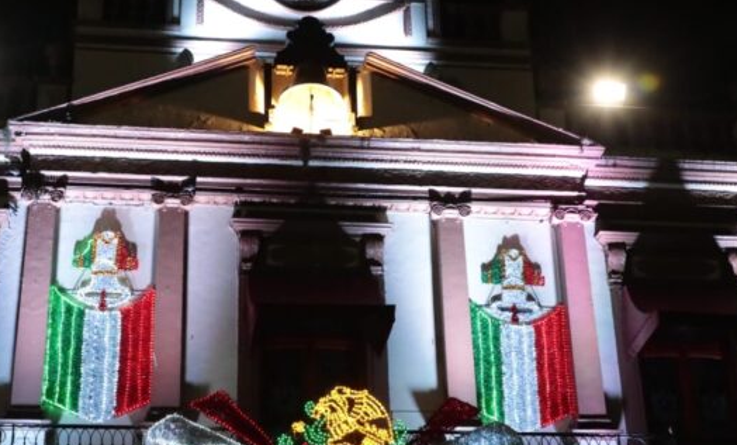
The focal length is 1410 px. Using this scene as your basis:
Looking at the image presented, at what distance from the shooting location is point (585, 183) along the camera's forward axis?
21828 mm

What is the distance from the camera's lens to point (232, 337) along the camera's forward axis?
19839 mm

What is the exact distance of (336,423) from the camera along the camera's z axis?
1804cm

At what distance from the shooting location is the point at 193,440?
17.8m

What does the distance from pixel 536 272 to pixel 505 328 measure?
1.10m

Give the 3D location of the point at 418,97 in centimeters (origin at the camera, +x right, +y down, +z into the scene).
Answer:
(78, -194, 2209)

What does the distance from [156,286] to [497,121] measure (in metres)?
5.93

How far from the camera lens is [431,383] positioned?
65.2 ft

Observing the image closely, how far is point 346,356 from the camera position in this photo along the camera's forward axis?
2015 centimetres

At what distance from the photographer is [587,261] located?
69.4ft

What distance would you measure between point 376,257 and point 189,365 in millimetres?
3195

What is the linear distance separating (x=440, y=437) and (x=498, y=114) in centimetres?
578

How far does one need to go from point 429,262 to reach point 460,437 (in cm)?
340

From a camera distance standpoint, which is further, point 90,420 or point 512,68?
point 512,68

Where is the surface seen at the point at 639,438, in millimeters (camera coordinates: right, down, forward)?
(3670, 2927, 19175)

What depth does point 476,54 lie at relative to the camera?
22765 millimetres

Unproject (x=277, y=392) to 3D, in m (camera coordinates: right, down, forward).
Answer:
(-1.27, 2.38, 19.76)

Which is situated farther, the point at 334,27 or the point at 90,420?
the point at 334,27

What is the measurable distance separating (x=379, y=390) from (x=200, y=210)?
380 centimetres

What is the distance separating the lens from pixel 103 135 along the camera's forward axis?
67.8ft
